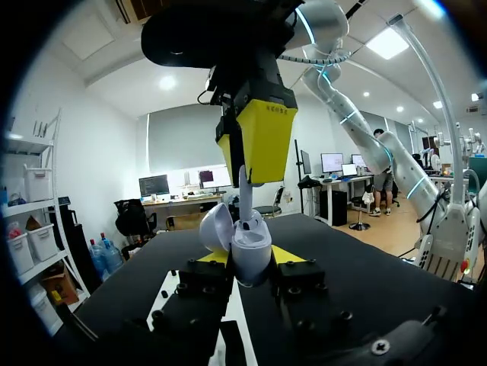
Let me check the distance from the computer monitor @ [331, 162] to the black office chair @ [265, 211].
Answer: approx. 168.9 cm
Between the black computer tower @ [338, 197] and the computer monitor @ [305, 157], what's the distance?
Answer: approx. 80.1 cm
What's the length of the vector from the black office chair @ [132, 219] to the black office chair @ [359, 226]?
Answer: approx. 307.0 cm
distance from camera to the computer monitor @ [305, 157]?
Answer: approx. 228.6 cm
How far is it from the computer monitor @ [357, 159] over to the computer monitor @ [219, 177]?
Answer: approx. 292.0 cm
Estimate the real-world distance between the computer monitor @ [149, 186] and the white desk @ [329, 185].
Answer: approx. 290.8 cm
